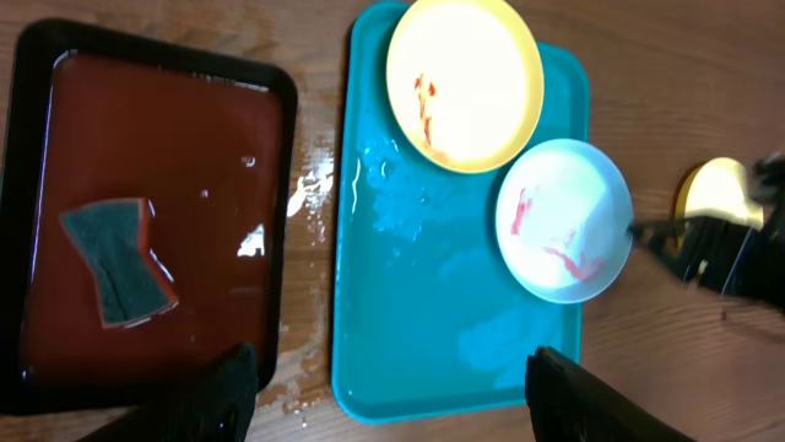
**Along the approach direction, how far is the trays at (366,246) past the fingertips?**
0.272 m.

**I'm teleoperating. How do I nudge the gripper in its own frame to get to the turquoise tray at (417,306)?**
Right by 0.024 m, down by 0.188 m and forward by 0.262 m.

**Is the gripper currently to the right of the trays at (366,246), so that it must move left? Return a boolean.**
True

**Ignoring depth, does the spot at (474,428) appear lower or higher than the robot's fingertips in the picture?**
Lower.

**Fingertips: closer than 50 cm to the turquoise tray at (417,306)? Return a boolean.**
True

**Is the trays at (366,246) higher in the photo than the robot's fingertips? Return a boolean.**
True.

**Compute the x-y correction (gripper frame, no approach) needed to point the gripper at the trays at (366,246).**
Left by 0.028 m and down by 0.122 m.

